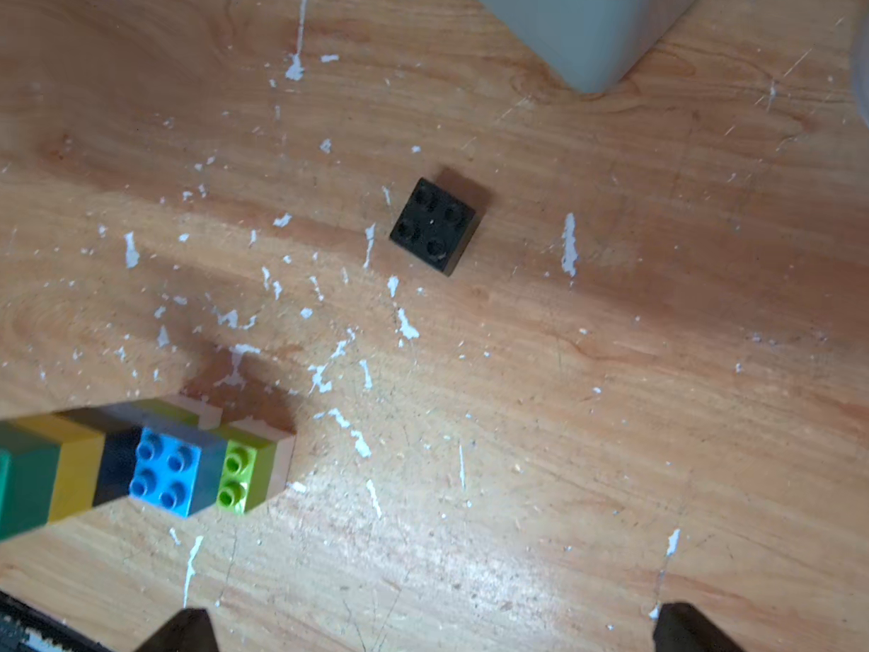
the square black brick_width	34 mm
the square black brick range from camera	225 mm
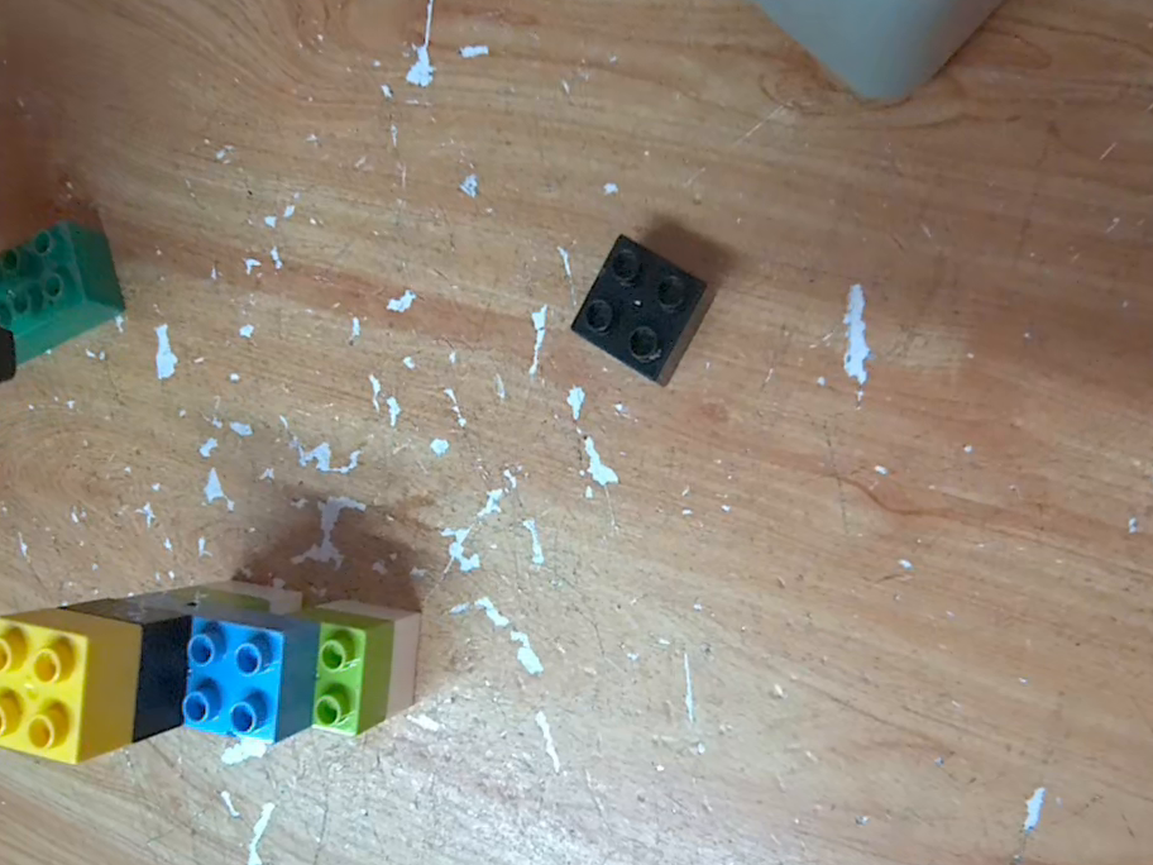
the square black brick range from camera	259 mm
